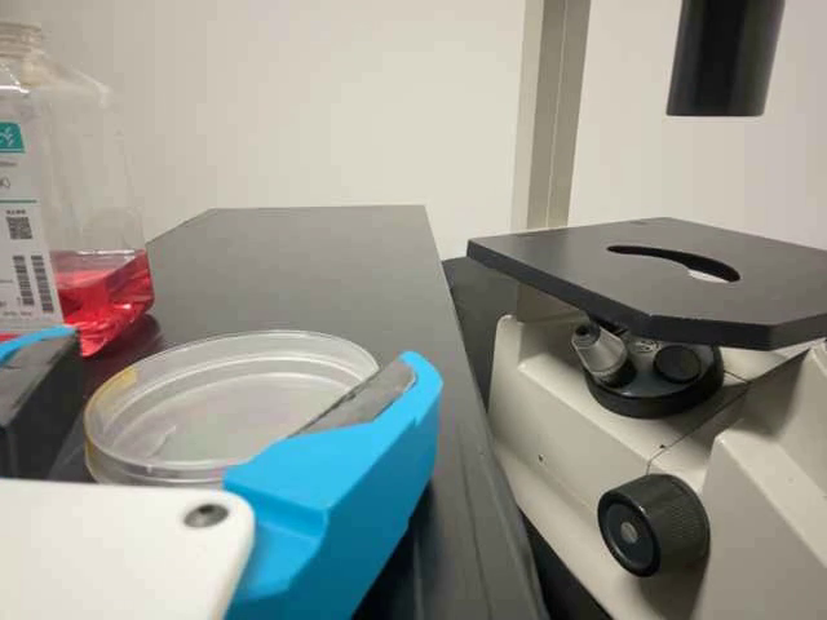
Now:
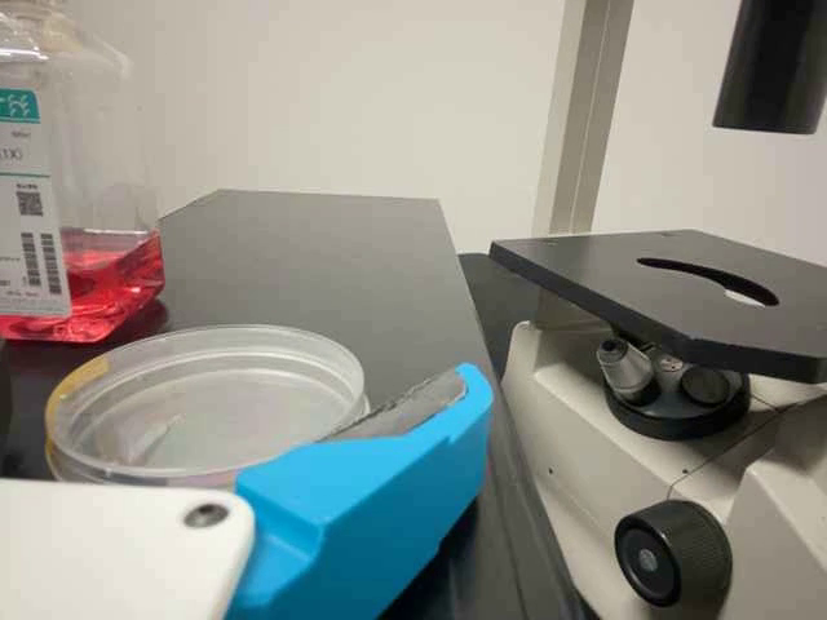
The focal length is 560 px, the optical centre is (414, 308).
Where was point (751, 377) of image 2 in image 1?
[723, 354]
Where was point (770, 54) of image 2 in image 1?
[713, 44]
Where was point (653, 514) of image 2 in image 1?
[631, 488]
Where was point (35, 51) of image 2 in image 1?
[16, 85]
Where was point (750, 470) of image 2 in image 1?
[718, 439]
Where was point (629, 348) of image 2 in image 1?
[602, 331]
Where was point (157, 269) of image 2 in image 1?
[146, 285]
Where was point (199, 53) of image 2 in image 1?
[184, 78]
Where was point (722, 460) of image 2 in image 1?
[698, 433]
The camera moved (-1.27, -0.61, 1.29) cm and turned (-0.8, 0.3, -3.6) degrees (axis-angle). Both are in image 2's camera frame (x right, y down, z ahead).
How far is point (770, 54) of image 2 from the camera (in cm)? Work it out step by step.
In image 1: (713, 44)
Lens distortion: small
Without the rotation = (713, 44) rotated by (0.8, -0.3, 3.6) degrees = (727, 54)
Parallax in x = 727 - 770 = -43 px
Pixels from centre = 727 - 414 = 313 px
Depth = (focal length * move right - pixels from centre * move ahead) / parallax = (560 * (-1.27) - 313 * 1.29) / (-43) = (-711.2 - 403.77) / (-43) = -1114.97 / (-43) = 25.9 cm
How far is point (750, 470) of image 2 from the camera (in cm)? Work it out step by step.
In image 1: (718, 439)
Lens distortion: small
Without the rotation = (718, 439) rotated by (0.8, -0.3, 3.6) degrees = (705, 449)
Parallax in x = 705 - 750 = -45 px
Pixels from centre = 705 - 414 = 291 px
Depth = (focal length * move right - pixels from centre * move ahead) / parallax = (560 * (-1.27) - 291 * 1.29) / (-45) = (-711.2 - 375.39) / (-45) = -1086.59 / (-45) = 24.1 cm
